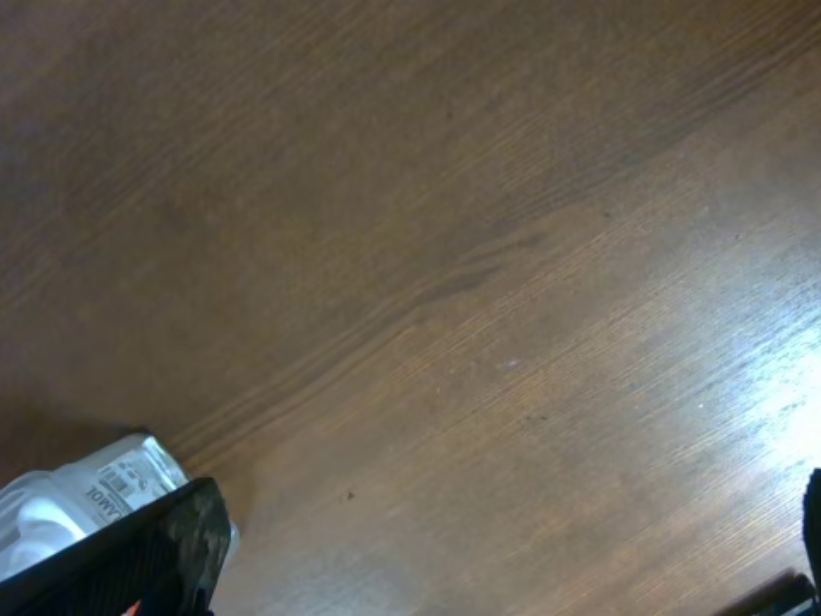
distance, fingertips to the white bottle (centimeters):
33
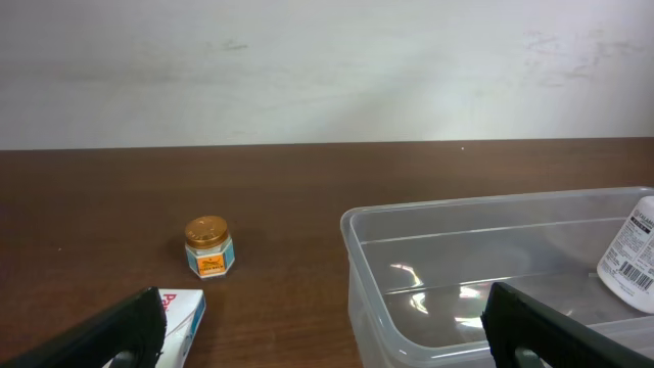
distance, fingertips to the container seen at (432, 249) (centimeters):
22
